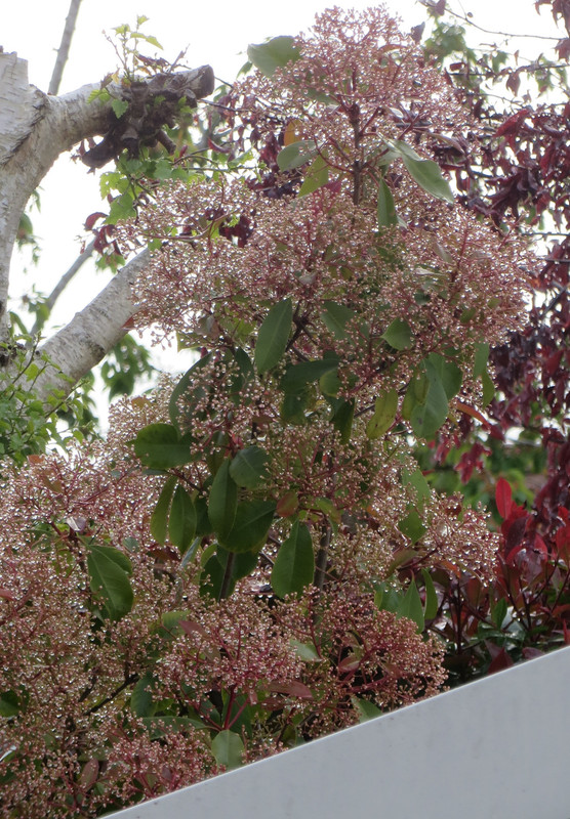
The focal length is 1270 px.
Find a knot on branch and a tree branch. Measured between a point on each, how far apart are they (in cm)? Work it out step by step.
Knot on branch: at (150, 113), depth ~ 190.8 cm
Tree branch: at (90, 332), depth ~ 194.5 cm
Offset in the image plane ~ 34.1 cm
Depth offset = 194.5 - 190.8 = 3.7 cm
Total distance = sqrt(offset in the image plane**2 + depth offset**2) = sqrt(34.1**2 + 3.7**2) = 34.3 cm
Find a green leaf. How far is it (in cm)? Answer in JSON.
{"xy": [222, 501], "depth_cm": 123.1}
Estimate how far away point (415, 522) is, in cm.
129.8
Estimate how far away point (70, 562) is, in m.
1.296
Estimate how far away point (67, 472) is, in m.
1.270
